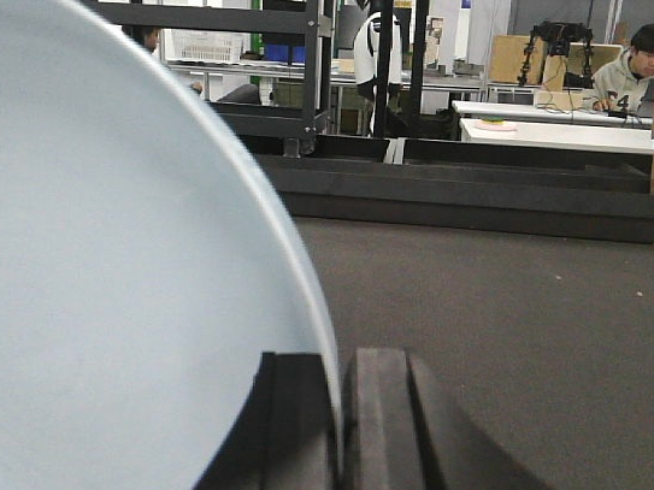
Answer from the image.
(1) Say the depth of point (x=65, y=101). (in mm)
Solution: 142 mm
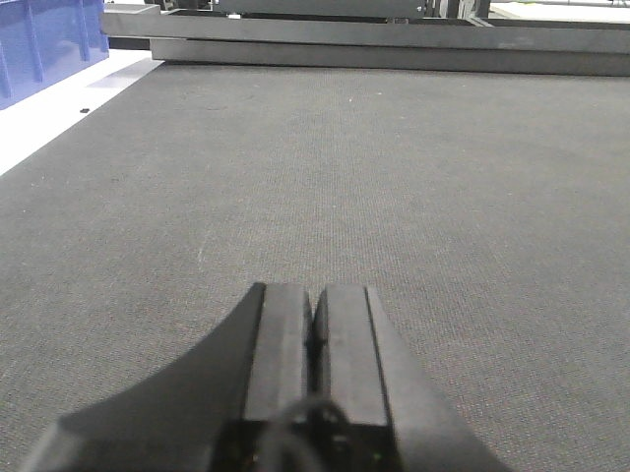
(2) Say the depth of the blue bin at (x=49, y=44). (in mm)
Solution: 827 mm
